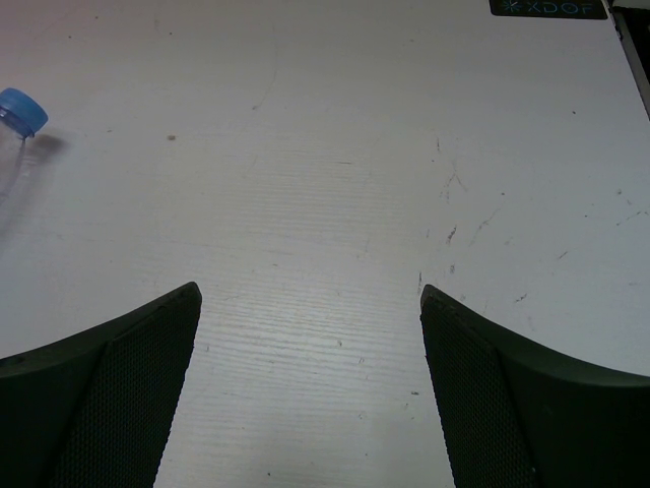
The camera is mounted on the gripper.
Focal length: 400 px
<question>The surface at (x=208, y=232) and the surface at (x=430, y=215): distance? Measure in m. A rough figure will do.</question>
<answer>0.16m</answer>
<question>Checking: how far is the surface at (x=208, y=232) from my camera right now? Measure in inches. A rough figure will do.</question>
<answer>11in</answer>
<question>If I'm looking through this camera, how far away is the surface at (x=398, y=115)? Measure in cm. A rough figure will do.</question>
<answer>33cm</answer>
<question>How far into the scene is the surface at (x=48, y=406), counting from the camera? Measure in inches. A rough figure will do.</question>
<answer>3in</answer>
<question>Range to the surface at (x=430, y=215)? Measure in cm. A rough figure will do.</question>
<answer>28cm</answer>
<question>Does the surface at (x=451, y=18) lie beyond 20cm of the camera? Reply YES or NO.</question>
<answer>YES</answer>
